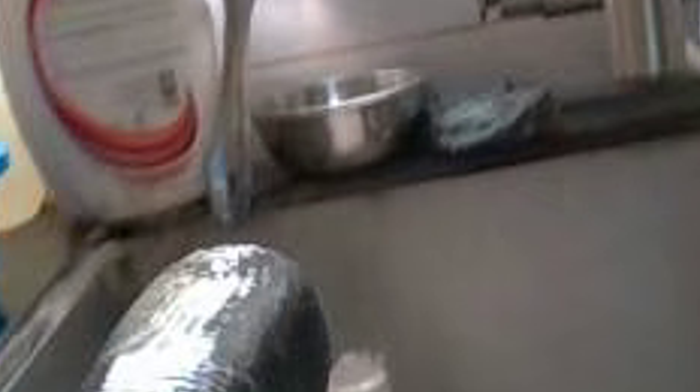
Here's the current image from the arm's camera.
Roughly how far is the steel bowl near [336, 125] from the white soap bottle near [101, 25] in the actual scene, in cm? around 11.0 cm
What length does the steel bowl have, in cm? around 7.5 cm
